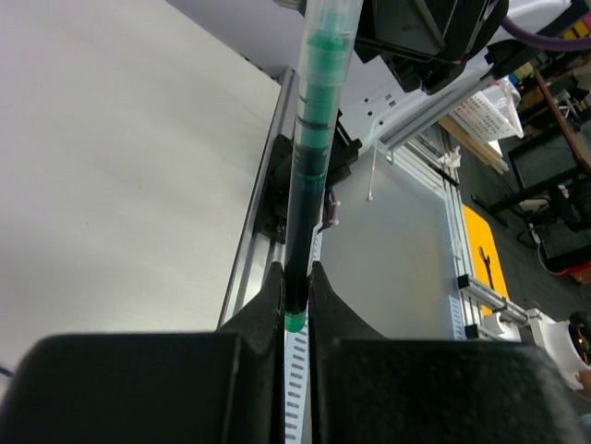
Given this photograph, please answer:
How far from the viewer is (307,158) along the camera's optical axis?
97 mm

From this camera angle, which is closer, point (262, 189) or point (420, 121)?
point (262, 189)

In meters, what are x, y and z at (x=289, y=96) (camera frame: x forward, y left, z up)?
(0.696, 0.022, 0.244)

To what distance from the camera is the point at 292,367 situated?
78 millimetres

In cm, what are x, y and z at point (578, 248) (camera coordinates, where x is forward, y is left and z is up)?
(356.5, -276.1, -24.7)

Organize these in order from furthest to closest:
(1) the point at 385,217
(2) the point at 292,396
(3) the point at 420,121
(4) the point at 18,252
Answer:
(3) the point at 420,121 → (1) the point at 385,217 → (4) the point at 18,252 → (2) the point at 292,396

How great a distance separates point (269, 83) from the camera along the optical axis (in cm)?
67.6

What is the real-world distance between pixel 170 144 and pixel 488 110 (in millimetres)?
809

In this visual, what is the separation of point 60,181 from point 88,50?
0.20 m

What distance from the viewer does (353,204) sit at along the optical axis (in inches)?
26.49

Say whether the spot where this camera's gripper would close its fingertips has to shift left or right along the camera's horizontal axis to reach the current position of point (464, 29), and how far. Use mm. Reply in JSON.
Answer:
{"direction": "right", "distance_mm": 62}

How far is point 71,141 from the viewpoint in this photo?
1.299ft

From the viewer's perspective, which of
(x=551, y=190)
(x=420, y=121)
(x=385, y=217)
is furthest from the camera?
(x=551, y=190)

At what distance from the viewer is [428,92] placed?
0.890ft

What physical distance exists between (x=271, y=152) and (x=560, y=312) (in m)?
3.78

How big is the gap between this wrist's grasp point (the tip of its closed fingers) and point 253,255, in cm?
34.0

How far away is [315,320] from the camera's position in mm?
87

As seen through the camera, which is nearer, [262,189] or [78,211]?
[78,211]

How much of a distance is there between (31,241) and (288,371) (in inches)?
14.08

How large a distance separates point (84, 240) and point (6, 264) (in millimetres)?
65

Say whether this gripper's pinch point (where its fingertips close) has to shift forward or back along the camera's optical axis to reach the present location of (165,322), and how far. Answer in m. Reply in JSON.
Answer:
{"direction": "forward", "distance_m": 0.227}

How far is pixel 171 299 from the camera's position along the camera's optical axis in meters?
0.39

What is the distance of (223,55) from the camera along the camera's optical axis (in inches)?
24.79

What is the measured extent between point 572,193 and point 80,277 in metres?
4.30

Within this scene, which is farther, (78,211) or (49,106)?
(49,106)

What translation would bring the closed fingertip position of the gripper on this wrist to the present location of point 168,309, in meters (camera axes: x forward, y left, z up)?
(0.235, 0.139, -0.073)

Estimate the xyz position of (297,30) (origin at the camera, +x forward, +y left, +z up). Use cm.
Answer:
(67.8, 0.6, 36.2)
